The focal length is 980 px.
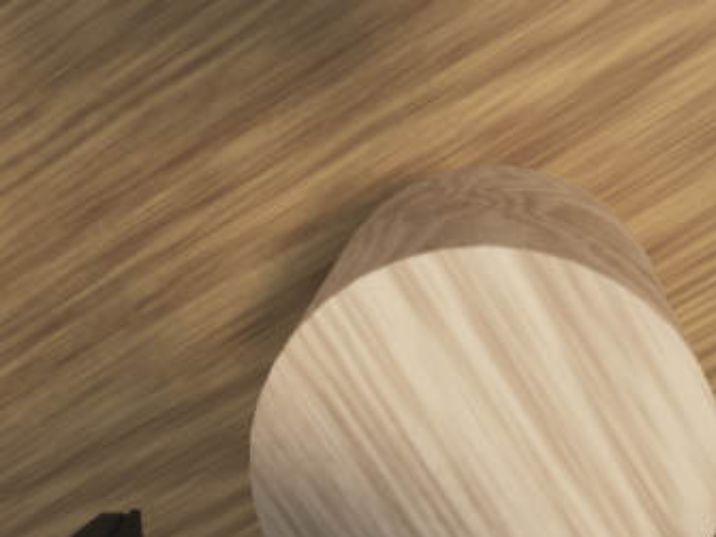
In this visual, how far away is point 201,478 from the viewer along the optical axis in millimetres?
178

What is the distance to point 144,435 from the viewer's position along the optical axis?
0.583ft

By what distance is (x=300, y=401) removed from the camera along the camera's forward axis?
117mm

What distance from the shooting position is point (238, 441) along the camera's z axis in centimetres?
17.5

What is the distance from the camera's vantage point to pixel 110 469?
0.181m

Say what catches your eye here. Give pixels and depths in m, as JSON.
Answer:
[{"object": "cylinder", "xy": [490, 433], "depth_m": 0.115}]

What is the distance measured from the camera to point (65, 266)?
0.559ft

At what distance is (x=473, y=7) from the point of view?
14.8 centimetres
